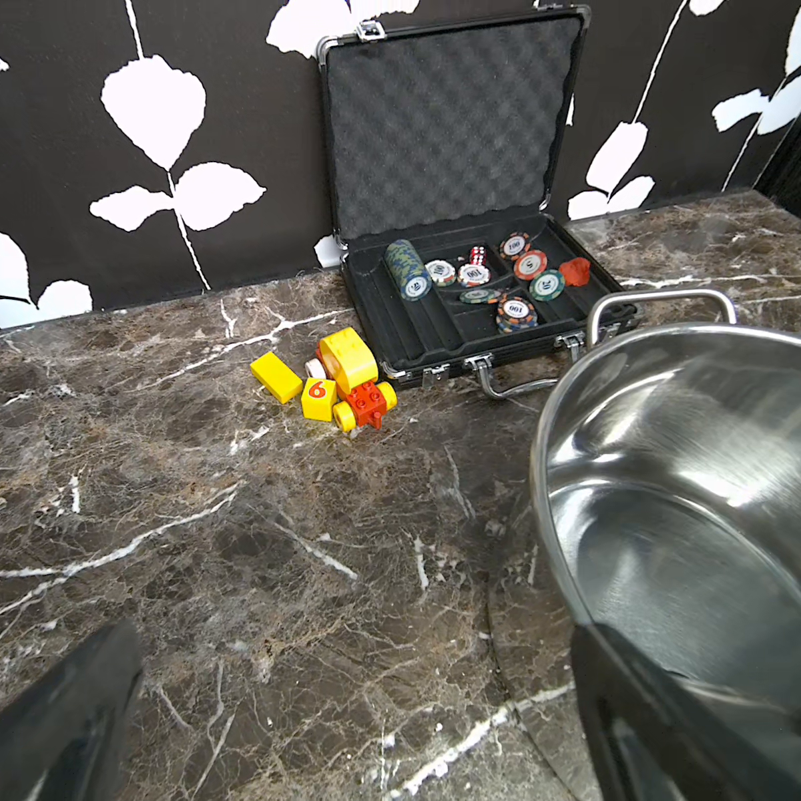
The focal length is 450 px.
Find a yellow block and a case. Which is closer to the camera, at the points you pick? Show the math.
Yellow block: at (347, 357), depth ≈ 42.1 cm
Case: at (445, 101), depth ≈ 50.4 cm
Comparison: 42.1 < 50.4
Closer: yellow block
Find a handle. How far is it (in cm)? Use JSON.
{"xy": [717, 296], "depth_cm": 30.0}
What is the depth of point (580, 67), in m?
0.54
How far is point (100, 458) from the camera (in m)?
0.44
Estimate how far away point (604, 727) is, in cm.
8.5
